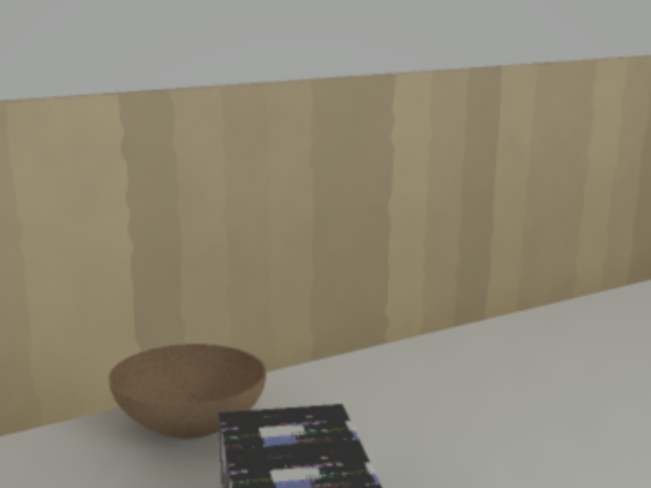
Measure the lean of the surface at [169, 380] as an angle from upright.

~42 deg.

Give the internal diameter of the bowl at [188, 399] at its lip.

~4 inches.

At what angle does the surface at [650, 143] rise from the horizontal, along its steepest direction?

~90 deg.

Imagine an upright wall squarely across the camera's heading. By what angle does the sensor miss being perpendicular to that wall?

~74 deg.

